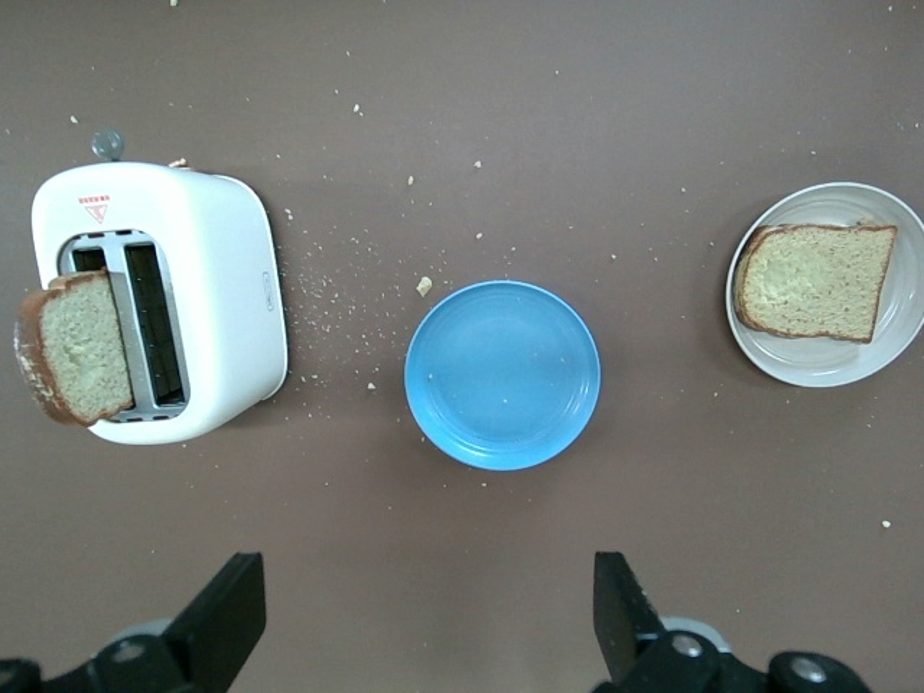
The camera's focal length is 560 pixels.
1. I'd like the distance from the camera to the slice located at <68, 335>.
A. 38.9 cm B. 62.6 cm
A. 38.9 cm
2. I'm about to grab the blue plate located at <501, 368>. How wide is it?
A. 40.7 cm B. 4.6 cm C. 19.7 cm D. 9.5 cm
C. 19.7 cm
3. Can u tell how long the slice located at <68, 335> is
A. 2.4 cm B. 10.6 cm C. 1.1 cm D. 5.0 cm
B. 10.6 cm
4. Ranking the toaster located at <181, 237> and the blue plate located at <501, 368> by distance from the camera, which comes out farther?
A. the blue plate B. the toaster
A. the blue plate
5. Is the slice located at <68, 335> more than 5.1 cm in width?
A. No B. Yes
B. Yes
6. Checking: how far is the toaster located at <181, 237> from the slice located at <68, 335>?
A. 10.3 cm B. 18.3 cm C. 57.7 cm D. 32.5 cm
A. 10.3 cm
